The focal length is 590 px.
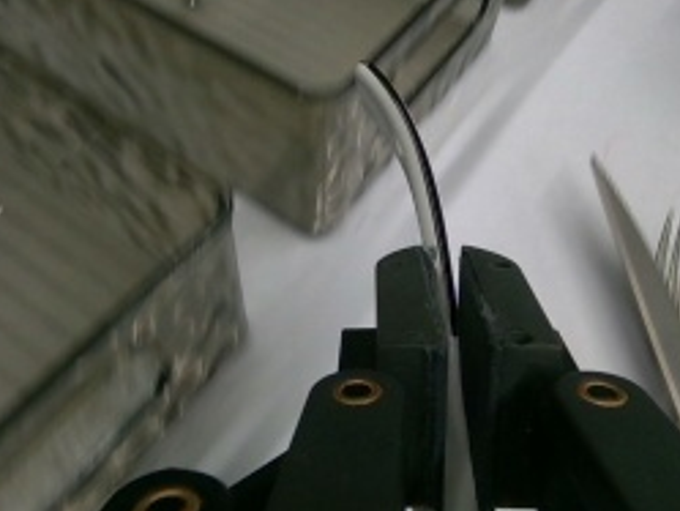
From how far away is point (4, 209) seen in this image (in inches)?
9.04

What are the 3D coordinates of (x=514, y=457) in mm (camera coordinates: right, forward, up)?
(24, 77, -27)

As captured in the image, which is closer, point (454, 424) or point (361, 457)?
point (361, 457)

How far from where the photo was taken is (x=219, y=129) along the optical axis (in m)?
0.206

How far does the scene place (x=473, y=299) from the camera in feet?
0.291

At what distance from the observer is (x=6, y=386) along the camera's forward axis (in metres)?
0.197

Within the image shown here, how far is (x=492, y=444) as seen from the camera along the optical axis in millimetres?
78

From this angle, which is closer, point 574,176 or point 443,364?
point 443,364

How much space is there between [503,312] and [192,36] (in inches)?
5.26

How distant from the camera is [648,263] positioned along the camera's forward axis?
0.211 meters

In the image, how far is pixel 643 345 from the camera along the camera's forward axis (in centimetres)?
21.5

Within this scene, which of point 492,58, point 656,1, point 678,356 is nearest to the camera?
point 678,356

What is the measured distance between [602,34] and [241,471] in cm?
27.4

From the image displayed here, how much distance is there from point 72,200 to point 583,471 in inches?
8.56

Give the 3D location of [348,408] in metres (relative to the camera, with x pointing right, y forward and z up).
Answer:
(0.001, 0.068, -0.018)

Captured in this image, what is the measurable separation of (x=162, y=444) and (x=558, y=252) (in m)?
0.162

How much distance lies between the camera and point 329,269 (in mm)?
225
